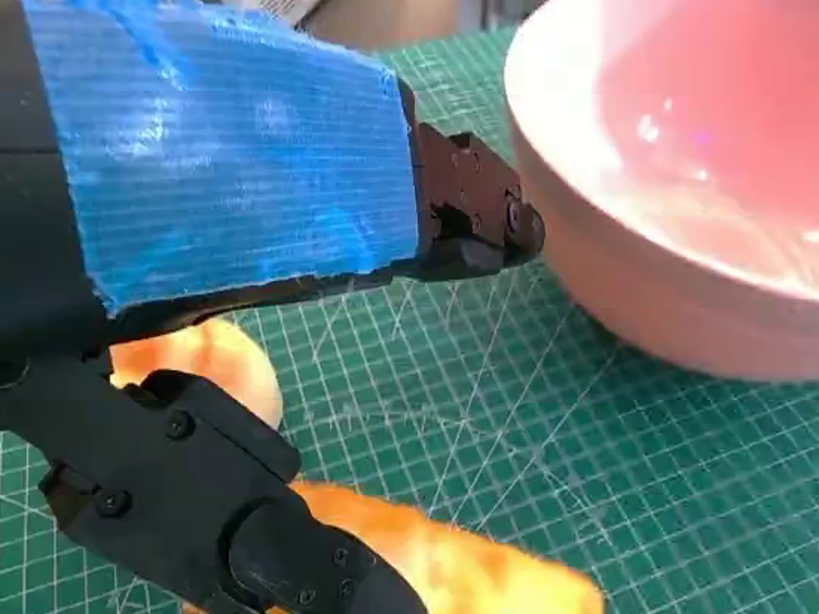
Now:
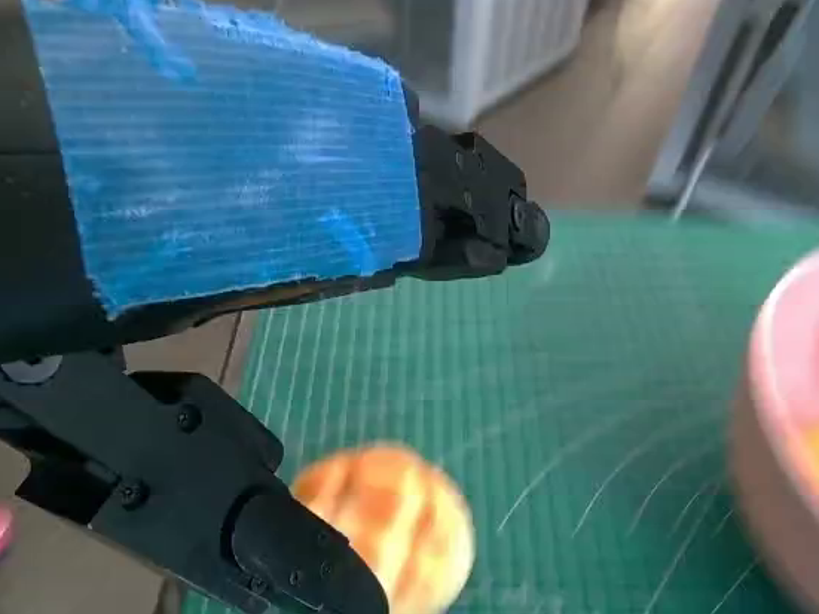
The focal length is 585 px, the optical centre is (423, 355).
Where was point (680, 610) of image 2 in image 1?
[505, 377]
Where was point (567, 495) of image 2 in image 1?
[374, 312]
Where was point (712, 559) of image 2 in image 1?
[527, 325]
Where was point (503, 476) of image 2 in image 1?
[305, 314]
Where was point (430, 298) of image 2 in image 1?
hidden
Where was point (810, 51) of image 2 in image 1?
out of view
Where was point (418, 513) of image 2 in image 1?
[192, 350]
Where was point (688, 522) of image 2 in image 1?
[498, 300]
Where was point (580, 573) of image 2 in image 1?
[401, 375]
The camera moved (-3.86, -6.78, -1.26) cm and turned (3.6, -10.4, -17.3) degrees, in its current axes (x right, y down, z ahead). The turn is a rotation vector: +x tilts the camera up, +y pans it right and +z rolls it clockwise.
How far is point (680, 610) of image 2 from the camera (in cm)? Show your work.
In image 1: (505, 377)
Lens distortion: small
Without the rotation = (505, 377) rotated by (-3.6, 10.4, 17.3) degrees = (600, 456)
Shift in y = 456 - 610 = -154 px
Pixels from centre = 456 - 355 = 101 px
Depth = (focal length × move down - pixels from centre × move ahead) / shift = (585 × (-6.78) - 101 × (-1.26)) / (-154) = (-3966.3 - (-127.26)) / (-154) = -3839.04 / (-154) = 24.9 cm
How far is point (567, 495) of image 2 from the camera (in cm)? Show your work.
In image 1: (374, 312)
Lens distortion: small
Without the rotation = (374, 312) rotated by (-3.6, 10.4, 17.3) degrees = (488, 352)
Shift in y = 352 - 495 = -143 px
Pixels from centre = 352 - 355 = -3 px
Depth = (focal length × move down - pixels from centre × move ahead) / shift = (585 × (-6.78) - (-3) × (-1.26)) / (-143) = (-3966.3 - 3.78) / (-143) = -3970.08 / (-143) = 27.8 cm
